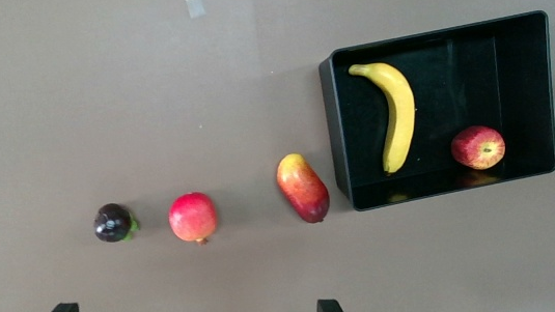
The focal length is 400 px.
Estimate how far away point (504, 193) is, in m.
0.709
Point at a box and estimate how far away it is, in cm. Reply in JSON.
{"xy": [337, 135], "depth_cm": 61.9}
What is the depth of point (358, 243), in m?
0.711
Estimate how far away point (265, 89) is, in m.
0.666
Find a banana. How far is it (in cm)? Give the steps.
Location: (395, 113)
Edges: (374, 64), (407, 155)
Span in the image = √((407 − 374)² + (155 − 64)²) = 97 px
True span ≈ 15.7 cm
Distance from the camera = focal length × true span ÷ span in the image = 400 × 15.7 ÷ 97 = 64.7 cm
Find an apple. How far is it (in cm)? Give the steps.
Location: (477, 147)
Edges: (469, 167), (488, 126)
Span in the image = √((488 − 469)² + (167 − 126)²) = 45 px
True span ≈ 7.1 cm
Distance from the camera = focal length × true span ÷ span in the image = 400 × 7.1 ÷ 45 = 63.1 cm
